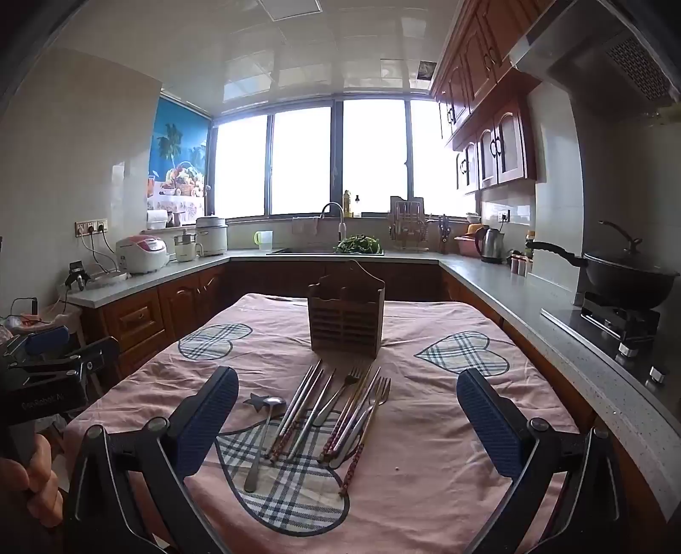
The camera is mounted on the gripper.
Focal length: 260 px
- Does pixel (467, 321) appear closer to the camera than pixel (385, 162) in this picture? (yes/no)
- yes
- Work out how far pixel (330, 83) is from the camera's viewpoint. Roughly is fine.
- I'd estimate 1.8 meters.
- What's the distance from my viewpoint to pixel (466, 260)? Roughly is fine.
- That's 1.6 meters.
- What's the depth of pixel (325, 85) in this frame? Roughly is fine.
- The depth is 1.8 meters.
